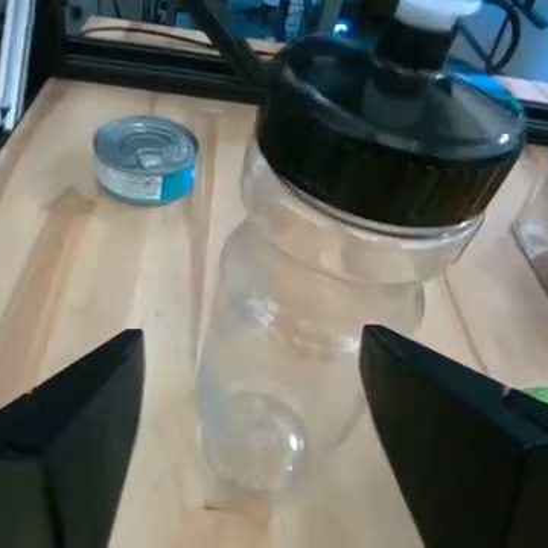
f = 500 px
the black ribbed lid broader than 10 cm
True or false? false
